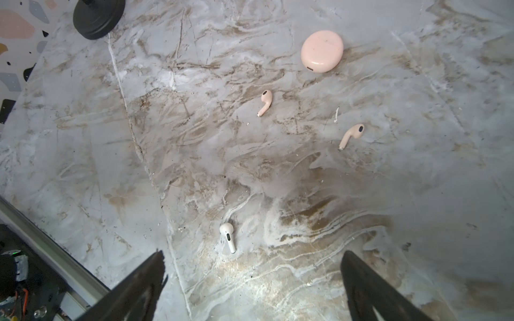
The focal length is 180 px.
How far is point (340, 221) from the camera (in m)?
0.20
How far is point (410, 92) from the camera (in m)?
0.20
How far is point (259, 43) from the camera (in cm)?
26.3
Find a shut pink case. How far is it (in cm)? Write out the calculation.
Position in the image: (321, 51)
Edges: (301, 51), (343, 51)
Size in the image = 343 - 301 = 42 px
Physical size ~ 4.9 cm
Distance = focal length * physical size / size in the image = 180 * 4.9 / 42 = 21.0 cm
